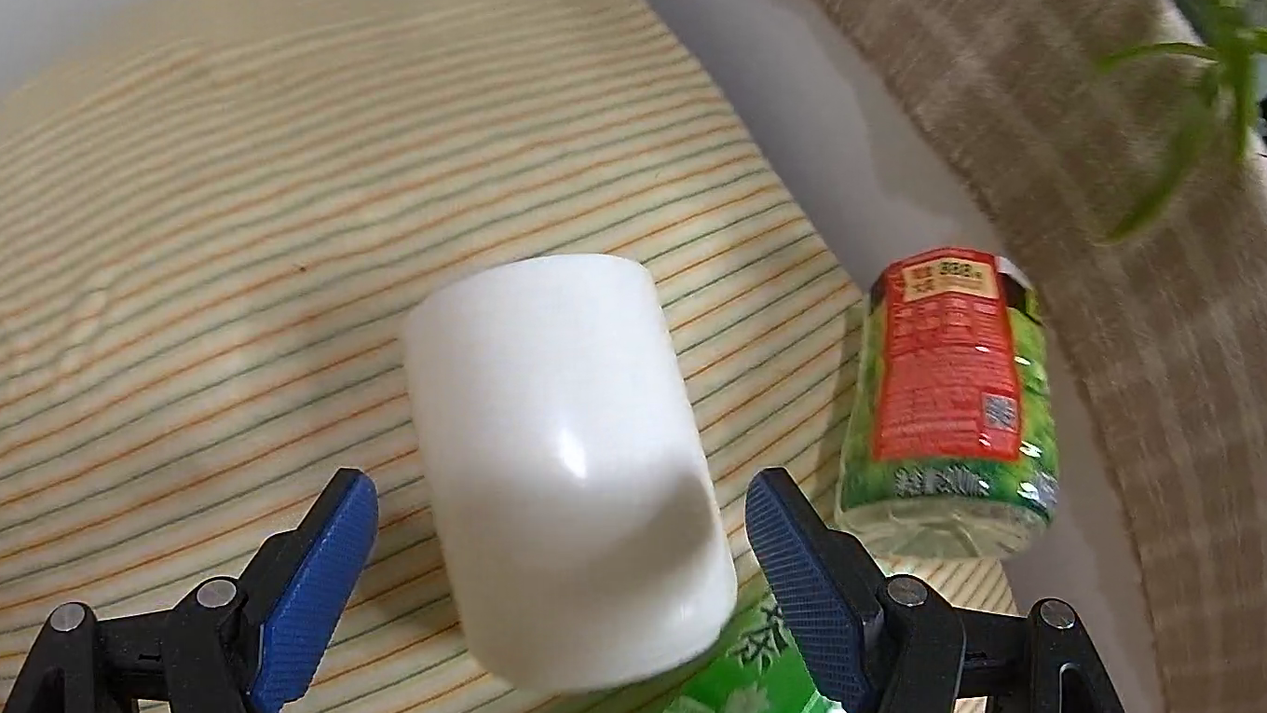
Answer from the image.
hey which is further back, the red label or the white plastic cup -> The red label, by depth.
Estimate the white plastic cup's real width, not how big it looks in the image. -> Approximately 6.5 centimetres.
